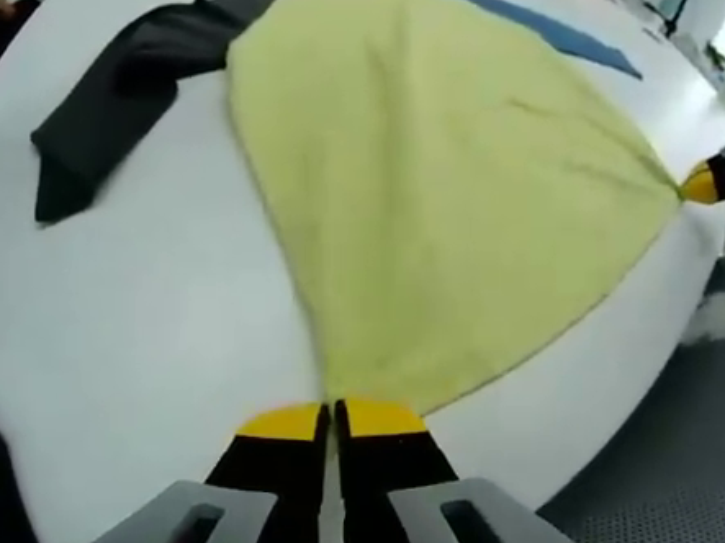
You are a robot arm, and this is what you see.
**quick check: the yellow long-sleeved shirt near (437, 162) or the spot at pixel (239, 277) closer to cam?
[A] the yellow long-sleeved shirt near (437, 162)
[B] the spot at pixel (239, 277)**
[B] the spot at pixel (239, 277)

**Say the depth of the white table near (123, 293).
[A] 5.9 cm
[B] 27.9 cm
[C] 12.8 cm
[D] 60.4 cm**
[C] 12.8 cm

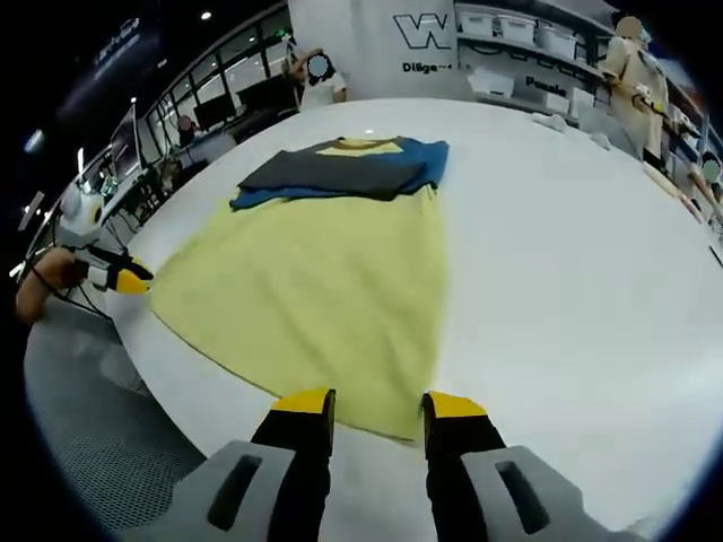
**quick check: the spot at pixel (227, 133) or the spot at pixel (321, 365) closer to cam?
[A] the spot at pixel (321, 365)
[B] the spot at pixel (227, 133)**
[A] the spot at pixel (321, 365)

**Say the depth of the spot at pixel (218, 227).
[A] 27.1 cm
[B] 11.3 cm
[C] 17.5 cm
[D] 7.3 cm**
[A] 27.1 cm

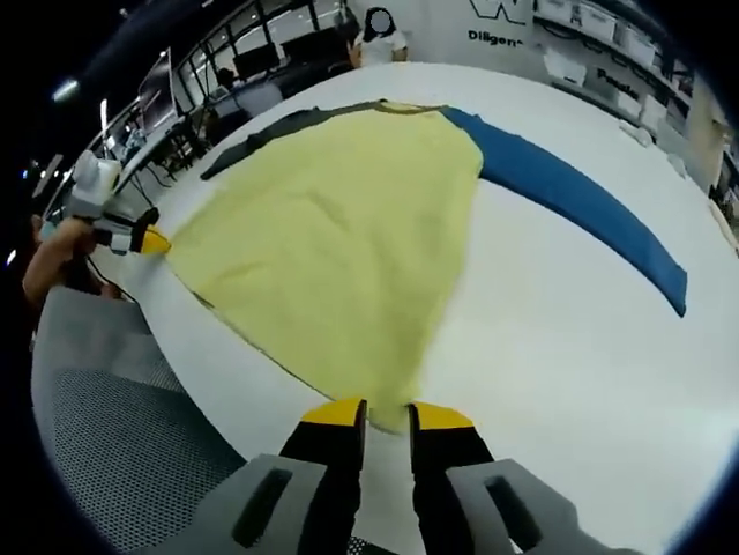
**quick check: the spot at pixel (514, 197) or the spot at pixel (403, 131) closer to cam?
[A] the spot at pixel (403, 131)
[B] the spot at pixel (514, 197)**
[B] the spot at pixel (514, 197)

**Say the depth of the spot at pixel (285, 242).
[A] 19.6 cm
[B] 154.4 cm
[C] 77.6 cm
[D] 39.0 cm**
[A] 19.6 cm

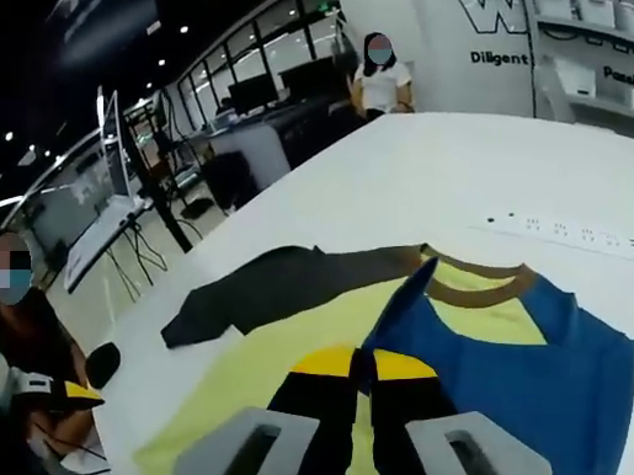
**quick check: the brown collar near (480, 278) or the grey sleeve near (271, 284) closer to cam?
[A] the grey sleeve
[B] the brown collar**
[B] the brown collar

**Say the depth of the white power strip near (571, 231).
[A] 35.6 cm
[B] 61.2 cm
[C] 12.1 cm
[D] 20.8 cm**
[D] 20.8 cm

